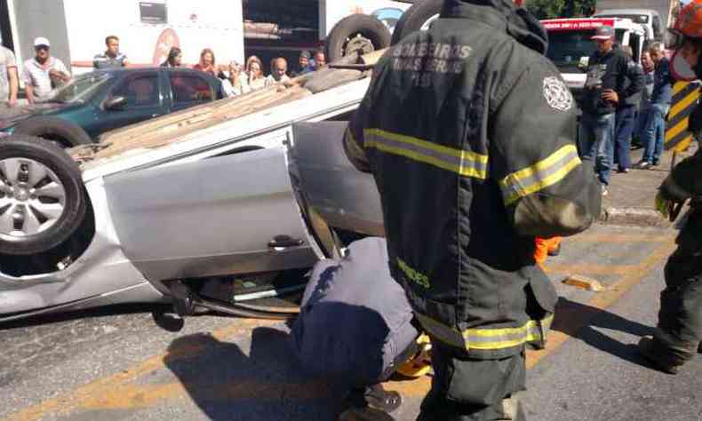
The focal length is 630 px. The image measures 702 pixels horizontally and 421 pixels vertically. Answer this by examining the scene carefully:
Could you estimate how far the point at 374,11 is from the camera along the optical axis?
18.2 meters

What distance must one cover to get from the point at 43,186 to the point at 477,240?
2.57 m

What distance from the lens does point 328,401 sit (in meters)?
2.81

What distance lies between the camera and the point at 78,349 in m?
3.30

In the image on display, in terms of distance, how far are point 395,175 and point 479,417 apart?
2.33 feet

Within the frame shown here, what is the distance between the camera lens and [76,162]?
3.47m

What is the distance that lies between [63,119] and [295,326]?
410 cm

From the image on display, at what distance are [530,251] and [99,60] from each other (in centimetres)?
863

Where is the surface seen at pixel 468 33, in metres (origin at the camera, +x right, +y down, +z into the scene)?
(0.30, -0.45, 1.58)

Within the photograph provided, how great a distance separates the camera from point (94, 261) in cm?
330

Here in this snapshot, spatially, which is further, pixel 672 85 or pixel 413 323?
pixel 672 85

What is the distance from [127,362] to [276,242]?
96cm

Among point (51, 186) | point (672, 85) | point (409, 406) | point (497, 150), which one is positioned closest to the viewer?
point (497, 150)

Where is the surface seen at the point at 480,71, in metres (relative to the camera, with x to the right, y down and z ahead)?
(0.31, -0.34, 1.53)

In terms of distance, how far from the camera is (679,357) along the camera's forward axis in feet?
9.67

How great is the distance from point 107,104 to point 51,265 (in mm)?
3413

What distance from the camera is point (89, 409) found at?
278 cm

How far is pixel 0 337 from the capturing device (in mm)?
3420

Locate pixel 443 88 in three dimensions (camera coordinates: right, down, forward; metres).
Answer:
(0.24, -0.31, 1.60)

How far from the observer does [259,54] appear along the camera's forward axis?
80.7 ft

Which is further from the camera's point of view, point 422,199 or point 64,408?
point 64,408

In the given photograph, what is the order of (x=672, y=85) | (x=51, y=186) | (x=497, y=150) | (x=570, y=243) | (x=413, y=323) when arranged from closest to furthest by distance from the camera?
(x=497, y=150) → (x=413, y=323) → (x=51, y=186) → (x=570, y=243) → (x=672, y=85)

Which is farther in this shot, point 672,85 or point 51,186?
point 672,85
